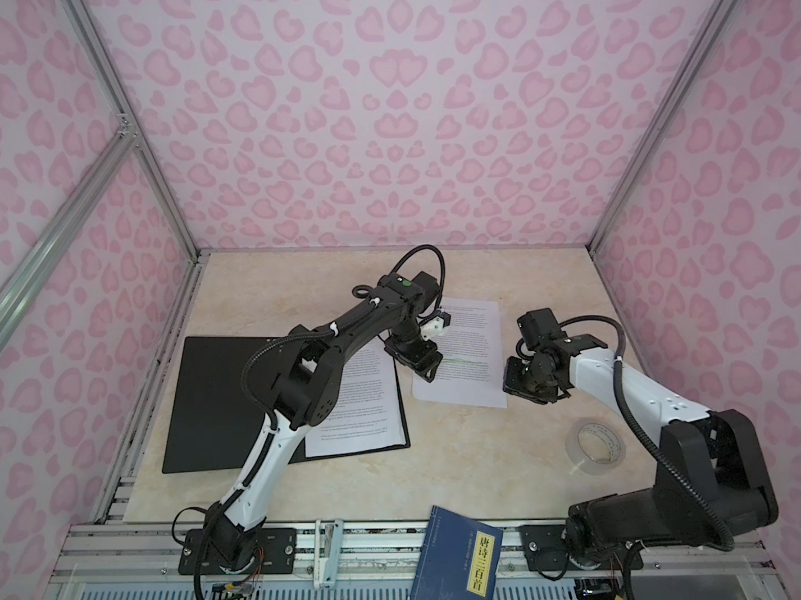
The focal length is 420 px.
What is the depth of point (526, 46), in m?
0.860
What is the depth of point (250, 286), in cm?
115.6
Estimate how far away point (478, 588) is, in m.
0.699
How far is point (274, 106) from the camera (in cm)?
94.1
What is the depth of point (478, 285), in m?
1.150
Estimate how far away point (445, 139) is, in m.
1.008
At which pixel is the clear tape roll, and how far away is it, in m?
(586, 452), 0.822 m
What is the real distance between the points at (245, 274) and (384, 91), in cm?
61.1
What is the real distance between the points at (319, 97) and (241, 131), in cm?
20.1
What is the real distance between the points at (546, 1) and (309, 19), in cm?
45.3
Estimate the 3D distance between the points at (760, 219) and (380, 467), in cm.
84.3
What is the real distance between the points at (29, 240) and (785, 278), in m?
1.266
